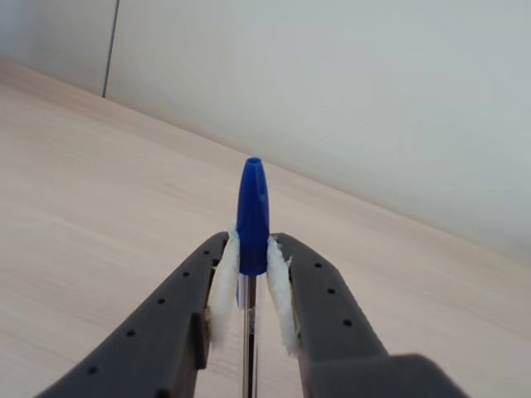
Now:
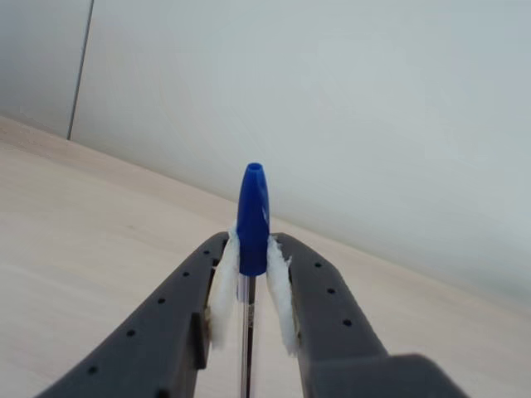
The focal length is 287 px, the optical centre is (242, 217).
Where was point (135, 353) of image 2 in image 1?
on the gripper
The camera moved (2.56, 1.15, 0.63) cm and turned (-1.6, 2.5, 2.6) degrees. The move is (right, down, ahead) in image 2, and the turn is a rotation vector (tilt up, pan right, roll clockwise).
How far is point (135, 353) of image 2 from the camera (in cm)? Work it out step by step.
Match in image 1: it moves with the camera, so can't triangulate
Depth ≈ 6.0 cm
